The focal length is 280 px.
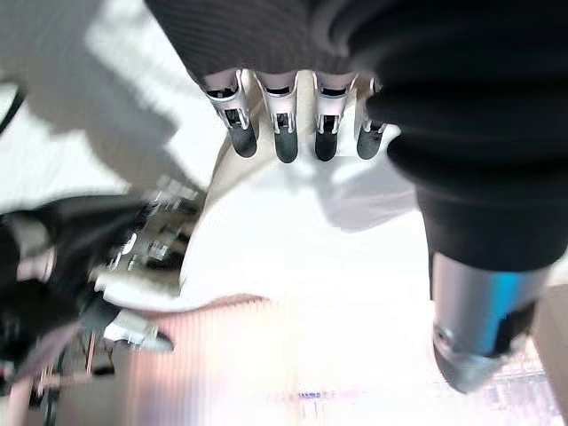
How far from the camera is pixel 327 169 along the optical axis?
0.18 metres

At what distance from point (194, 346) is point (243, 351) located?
231 mm

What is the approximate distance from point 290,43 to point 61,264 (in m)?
0.17

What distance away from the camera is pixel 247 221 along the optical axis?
0.21 m

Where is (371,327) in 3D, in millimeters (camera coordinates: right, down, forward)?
(276, 339, 943)

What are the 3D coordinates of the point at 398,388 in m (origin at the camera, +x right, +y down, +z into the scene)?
(0.332, 0.489, 0.849)

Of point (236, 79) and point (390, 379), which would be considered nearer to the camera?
point (236, 79)

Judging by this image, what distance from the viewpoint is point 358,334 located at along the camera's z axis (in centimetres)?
95.0

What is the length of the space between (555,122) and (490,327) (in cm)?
5.7

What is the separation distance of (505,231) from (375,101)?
41 mm

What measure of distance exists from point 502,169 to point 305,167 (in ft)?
0.43

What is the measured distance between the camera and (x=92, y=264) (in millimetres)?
178

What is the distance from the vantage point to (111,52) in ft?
0.60

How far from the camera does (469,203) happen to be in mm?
62

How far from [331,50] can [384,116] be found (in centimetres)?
2.0

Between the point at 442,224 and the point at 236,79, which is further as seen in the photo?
the point at 236,79

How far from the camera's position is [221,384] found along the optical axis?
1046mm

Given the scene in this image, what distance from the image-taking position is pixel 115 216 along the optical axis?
0.19 m

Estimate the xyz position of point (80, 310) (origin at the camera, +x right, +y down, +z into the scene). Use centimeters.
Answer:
(-12.0, 4.7, 16.0)

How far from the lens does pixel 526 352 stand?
2.522ft

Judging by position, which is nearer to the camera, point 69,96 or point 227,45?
point 227,45

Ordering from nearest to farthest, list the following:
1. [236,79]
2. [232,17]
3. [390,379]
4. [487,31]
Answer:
1. [487,31]
2. [232,17]
3. [236,79]
4. [390,379]

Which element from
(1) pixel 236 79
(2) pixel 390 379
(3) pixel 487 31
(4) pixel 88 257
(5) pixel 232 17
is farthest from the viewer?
(2) pixel 390 379
